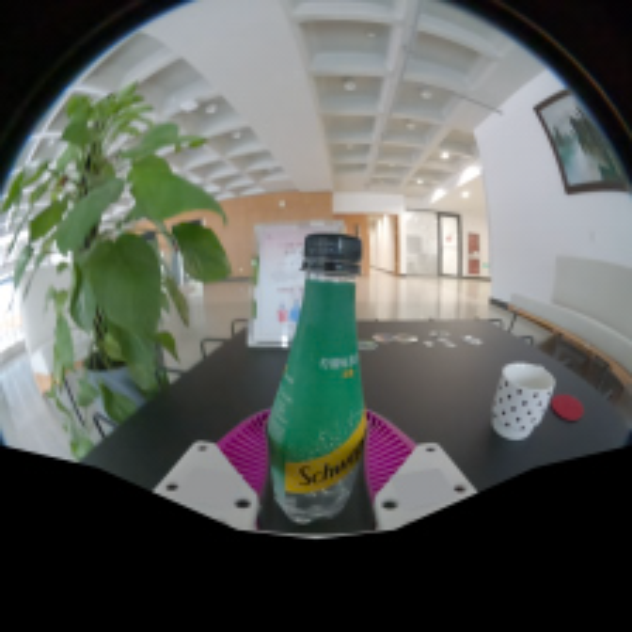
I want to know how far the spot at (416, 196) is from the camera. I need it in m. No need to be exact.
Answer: 6.7 meters
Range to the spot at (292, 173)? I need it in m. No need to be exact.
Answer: 5.3 meters
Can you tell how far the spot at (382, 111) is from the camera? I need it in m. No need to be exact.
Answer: 2.7 meters
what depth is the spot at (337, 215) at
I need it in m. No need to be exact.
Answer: 7.2 meters
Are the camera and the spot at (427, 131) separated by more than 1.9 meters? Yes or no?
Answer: Yes
